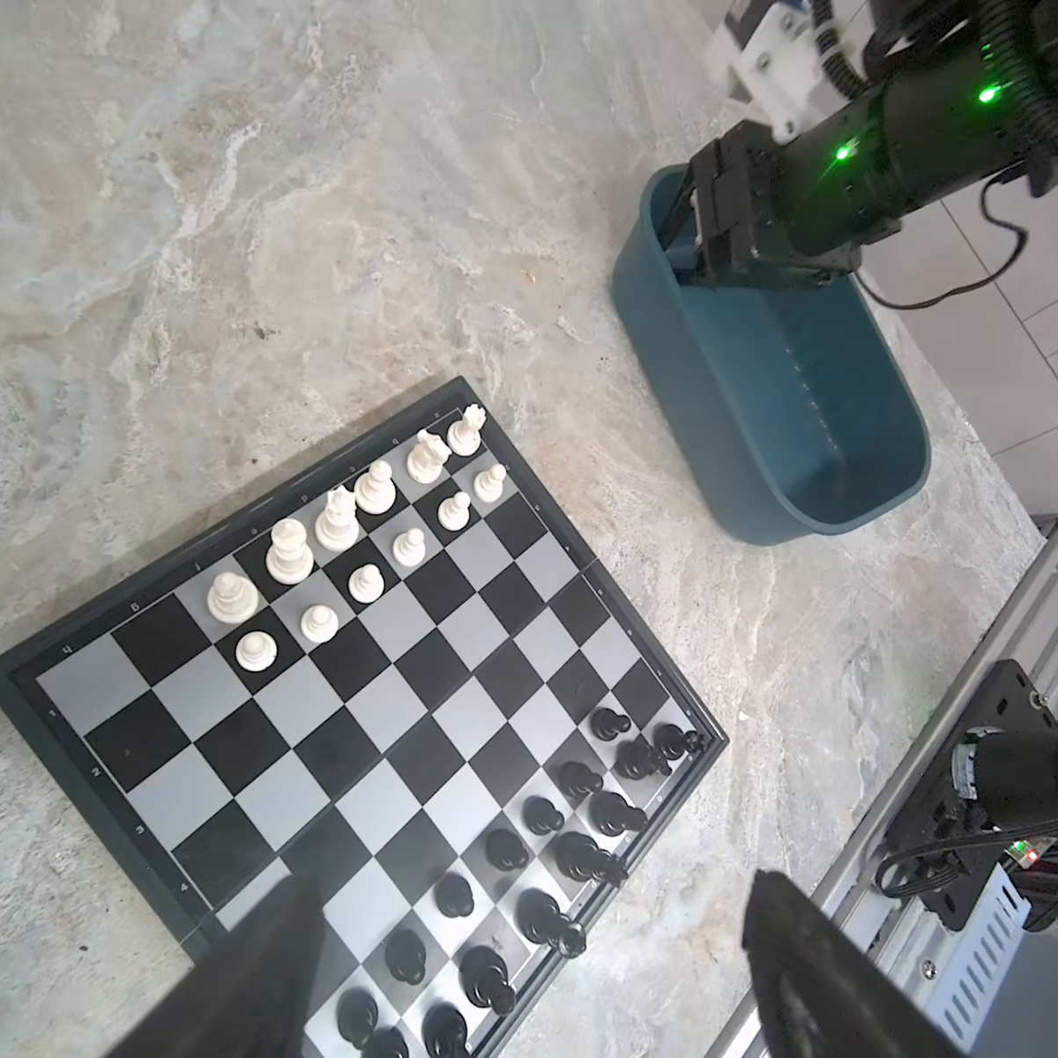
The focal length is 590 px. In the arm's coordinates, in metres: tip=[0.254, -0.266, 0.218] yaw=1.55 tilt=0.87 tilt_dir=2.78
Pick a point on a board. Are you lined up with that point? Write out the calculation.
Board: at (348, 765)
Where the gripper would land if it went straight down: (370, 831)
Error right in the image ≈ -0.012 m
Error up in the image ≈ 0.026 m
Image right, in the arm's axes = (cos(yaw), sin(yaw)) = (cos(1.55), sin(1.55)) = (0.021, 1.000)
Image up, in the arm's axes = (-sin(yaw), cos(yaw)) = (-1.000, 0.021)
Move = error right · image right + error up · image up = -0.012 · (0.021, 1.000) + 0.026 · (-1.000, 0.021) = (-0.026, -0.011) m
Goal = tip + move = (0.254, -0.266) + (-0.026, -0.011) = (0.228, -0.277) m
Length of the move = √((-0.026)² + (-0.011)²) = 0.028 m
Lined up (within 0.02 m)? 0.028 ≥ 0.02, so no
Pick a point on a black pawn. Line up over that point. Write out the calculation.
Black pawn: at (613, 813)
Where the gripper would land if it went straight down: (370, 831)
Error right in the image ≈ 0.120 m
Error up in the image ≈ 0.003 m
Image right, in the arm's axes = (cos(yaw), sin(yaw)) = (cos(1.55), sin(1.55)) = (0.021, 1.000)
Image up, in the arm's axes = (-sin(yaw), cos(yaw)) = (-1.000, 0.021)
Move = error right · image right + error up · image up = 0.120 · (0.021, 1.000) + 0.003 · (-1.000, 0.021) = (0.000, 0.120) m
Goal = tip + move = (0.254, -0.266) + (0.000, 0.120) = (0.254, -0.146) m
Length of the move = √(0.000² + 0.120²) = 0.120 m
Lined up before the move (within 0.02 m)? 0.120 ≥ 0.02, so no
